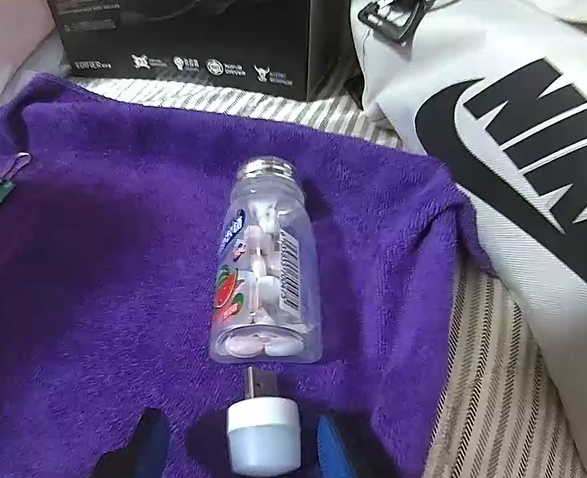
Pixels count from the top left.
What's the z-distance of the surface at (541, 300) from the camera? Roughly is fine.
~13 centimeters

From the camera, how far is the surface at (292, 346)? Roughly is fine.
~13 centimeters

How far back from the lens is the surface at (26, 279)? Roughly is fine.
~16 centimeters

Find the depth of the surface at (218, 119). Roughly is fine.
~18 centimeters

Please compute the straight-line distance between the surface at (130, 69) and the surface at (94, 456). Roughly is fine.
~28 centimeters

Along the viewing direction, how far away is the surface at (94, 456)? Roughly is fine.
~11 centimeters

